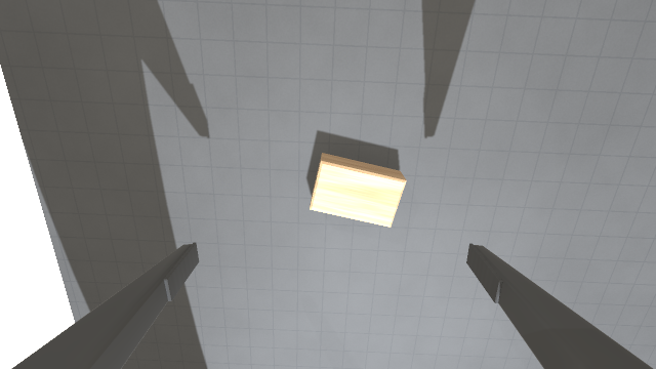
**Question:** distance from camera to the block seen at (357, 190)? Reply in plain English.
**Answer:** In this image, the depth of the block seen at (357, 190) is roughly 15.9 cm.

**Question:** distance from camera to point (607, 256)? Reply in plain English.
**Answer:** In this image, the depth of point (607, 256) is roughly 19.1 cm.

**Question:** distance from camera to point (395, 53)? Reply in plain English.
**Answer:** In this image, the depth of point (395, 53) is roughly 15.4 cm.

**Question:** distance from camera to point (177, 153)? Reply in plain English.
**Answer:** In this image, the depth of point (177, 153) is roughly 17.3 cm.

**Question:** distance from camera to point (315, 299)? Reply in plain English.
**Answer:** In this image, the depth of point (315, 299) is roughly 20.4 cm.

